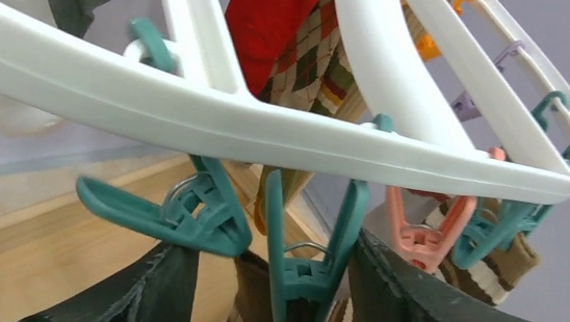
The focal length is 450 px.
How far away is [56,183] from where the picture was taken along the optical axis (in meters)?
0.573

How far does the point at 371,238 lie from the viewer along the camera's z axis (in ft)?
0.416

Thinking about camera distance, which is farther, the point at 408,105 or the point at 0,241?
the point at 0,241

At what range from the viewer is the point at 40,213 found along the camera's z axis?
521 mm

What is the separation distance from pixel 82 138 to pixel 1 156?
103 mm

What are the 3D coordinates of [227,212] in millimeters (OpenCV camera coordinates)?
(-14, 13, 111)

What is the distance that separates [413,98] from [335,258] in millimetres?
58

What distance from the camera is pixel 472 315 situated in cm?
7.6

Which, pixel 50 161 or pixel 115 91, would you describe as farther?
pixel 50 161

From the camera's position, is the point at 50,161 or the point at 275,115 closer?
the point at 275,115

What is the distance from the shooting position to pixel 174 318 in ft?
0.366

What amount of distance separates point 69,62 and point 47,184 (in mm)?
566

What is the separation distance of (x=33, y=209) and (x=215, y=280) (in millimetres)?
238

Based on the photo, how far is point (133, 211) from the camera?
106 millimetres

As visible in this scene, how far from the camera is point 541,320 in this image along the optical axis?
1.798ft

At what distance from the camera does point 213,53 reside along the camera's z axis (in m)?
0.112

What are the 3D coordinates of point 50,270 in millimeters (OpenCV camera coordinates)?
(-264, 123, 490)

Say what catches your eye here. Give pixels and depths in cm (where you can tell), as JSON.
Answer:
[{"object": "white hanger", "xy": [135, 101]}, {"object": "teal clip", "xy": [308, 276], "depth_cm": 12.4}]
